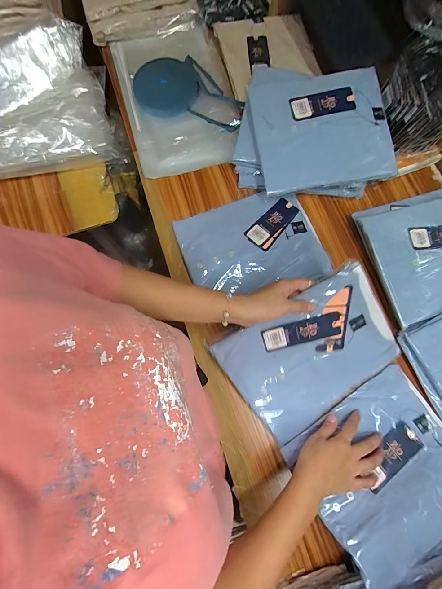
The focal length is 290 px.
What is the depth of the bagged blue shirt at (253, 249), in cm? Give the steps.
Edges: (187, 271), (314, 229)
Real size ≈ 25.7 cm
Apparent size = sqrt((314 - 187)^2 + (271 - 229)^2) = 134 px
Distance = focal length * real size / apparent size = 290 * 25.7 / 134 = 55.6 cm
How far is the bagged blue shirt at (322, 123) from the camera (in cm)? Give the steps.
Edges: (254, 140), (387, 123)
Real size ≈ 25.2 cm
Apparent size = sqrt((387 - 254)^2 + (140 - 123)^2) = 134 px
Distance = focal length * real size / apparent size = 290 * 25.2 / 134 = 54.5 cm
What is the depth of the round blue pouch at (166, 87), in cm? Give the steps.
Edges: (132, 87), (199, 87)
Real size ≈ 14.6 cm
Apparent size = 199 - 132 = 67 px
Distance = focal length * real size / apparent size = 290 * 14.6 / 67 = 63.2 cm
